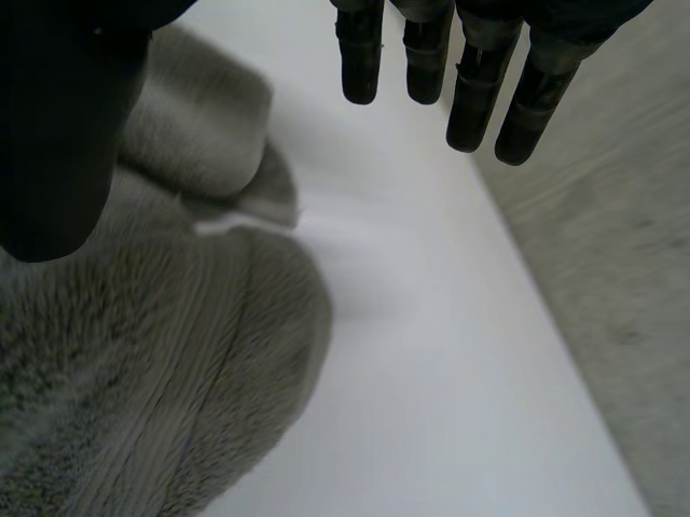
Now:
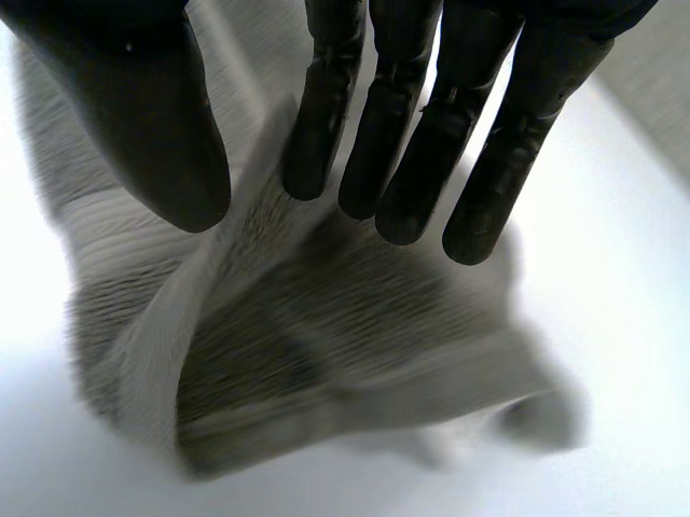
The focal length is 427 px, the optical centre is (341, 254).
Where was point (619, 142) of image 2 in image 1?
[549, 349]
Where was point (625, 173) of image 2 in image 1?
[551, 389]
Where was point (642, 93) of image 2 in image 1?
[576, 300]
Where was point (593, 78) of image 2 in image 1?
[534, 270]
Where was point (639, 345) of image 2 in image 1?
out of view
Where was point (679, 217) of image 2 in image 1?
[595, 443]
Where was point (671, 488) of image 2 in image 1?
out of view
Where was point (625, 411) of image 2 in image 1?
out of view
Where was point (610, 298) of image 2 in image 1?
out of view
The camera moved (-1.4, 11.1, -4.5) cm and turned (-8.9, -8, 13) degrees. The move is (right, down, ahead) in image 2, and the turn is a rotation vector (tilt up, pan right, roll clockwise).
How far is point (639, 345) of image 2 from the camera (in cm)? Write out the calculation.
In image 1: out of view, so can't triangulate
Depth by eye: about 37.4 cm
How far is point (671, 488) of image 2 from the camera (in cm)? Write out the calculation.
In image 1: out of view, so can't triangulate
Depth by eye: about 32.2 cm
